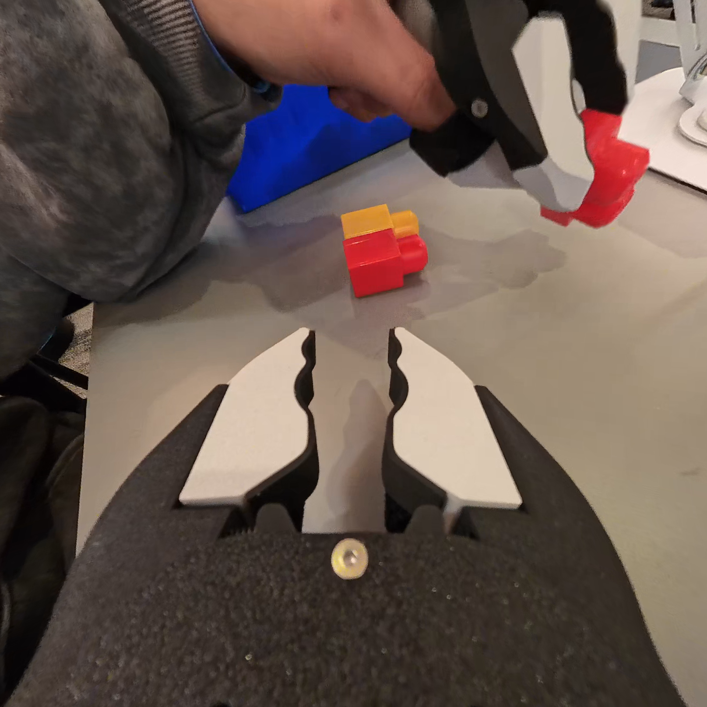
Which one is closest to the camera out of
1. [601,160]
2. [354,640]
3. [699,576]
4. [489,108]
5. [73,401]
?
[354,640]

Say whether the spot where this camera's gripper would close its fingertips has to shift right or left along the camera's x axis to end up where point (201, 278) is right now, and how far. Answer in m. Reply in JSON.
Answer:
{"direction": "left", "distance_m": 0.143}

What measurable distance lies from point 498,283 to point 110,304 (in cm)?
34.4

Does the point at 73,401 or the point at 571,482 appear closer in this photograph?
the point at 571,482

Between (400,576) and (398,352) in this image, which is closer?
(400,576)

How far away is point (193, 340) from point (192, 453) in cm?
19.6

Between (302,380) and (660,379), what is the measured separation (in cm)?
19.6

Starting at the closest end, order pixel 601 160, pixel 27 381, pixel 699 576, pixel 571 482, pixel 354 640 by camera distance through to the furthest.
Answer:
1. pixel 354 640
2. pixel 571 482
3. pixel 699 576
4. pixel 601 160
5. pixel 27 381

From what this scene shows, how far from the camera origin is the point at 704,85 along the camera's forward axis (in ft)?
0.918

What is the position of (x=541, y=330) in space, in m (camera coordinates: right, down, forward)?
(0.121, -0.015, 0.190)

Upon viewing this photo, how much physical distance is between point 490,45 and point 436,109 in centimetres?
3.2

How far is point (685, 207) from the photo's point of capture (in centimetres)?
21.9

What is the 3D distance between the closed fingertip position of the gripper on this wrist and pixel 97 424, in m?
0.207

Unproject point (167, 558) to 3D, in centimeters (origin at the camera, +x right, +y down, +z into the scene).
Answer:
(-3.3, 3.6, 5.2)

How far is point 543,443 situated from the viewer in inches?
6.15

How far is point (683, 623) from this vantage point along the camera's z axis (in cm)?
11.5

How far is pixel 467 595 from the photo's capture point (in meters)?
0.045

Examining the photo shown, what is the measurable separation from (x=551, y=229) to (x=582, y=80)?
112 mm

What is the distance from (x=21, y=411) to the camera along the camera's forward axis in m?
0.273

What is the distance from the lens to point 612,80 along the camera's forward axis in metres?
0.131

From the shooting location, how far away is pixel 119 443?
0.665 ft

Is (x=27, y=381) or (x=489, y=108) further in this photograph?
(x=27, y=381)

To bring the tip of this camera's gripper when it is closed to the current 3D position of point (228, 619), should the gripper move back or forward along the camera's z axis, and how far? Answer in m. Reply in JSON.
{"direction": "back", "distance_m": 0.101}

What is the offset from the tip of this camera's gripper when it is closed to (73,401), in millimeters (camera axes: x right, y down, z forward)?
(-418, 81, 300)

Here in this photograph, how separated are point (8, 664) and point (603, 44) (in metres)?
0.460

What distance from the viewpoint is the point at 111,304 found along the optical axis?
0.930 ft

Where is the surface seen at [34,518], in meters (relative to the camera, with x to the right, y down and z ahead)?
(-0.264, 0.137, 0.246)
